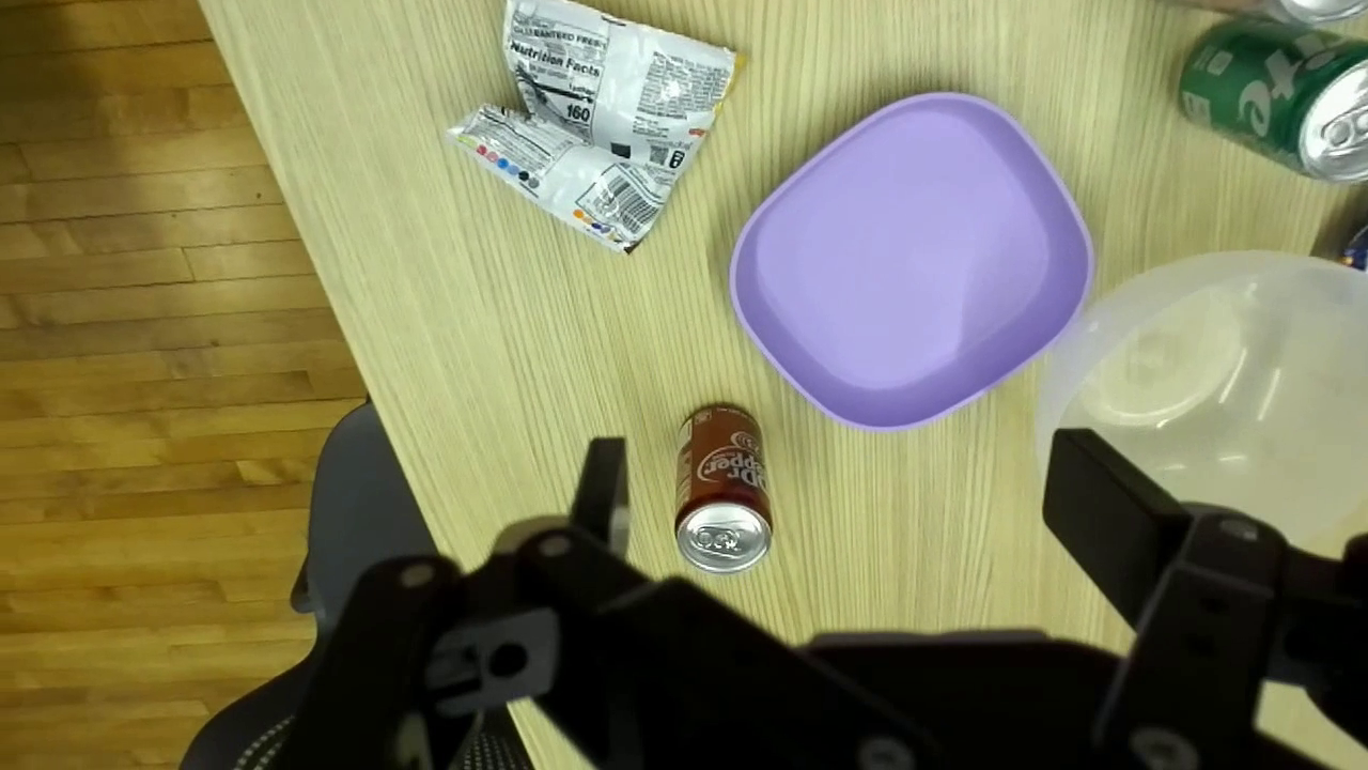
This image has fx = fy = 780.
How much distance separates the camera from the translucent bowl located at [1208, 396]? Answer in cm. That's 51.4cm.
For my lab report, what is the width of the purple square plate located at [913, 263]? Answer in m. Approximately 0.186m.
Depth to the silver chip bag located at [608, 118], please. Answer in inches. Somewhere near 15.9in.
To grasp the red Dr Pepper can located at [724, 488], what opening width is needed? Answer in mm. Just about 51mm.
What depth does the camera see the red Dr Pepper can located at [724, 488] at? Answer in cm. 44.2cm, roughly.
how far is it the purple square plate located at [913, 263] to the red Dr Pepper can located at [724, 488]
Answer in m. Close to 0.176m.
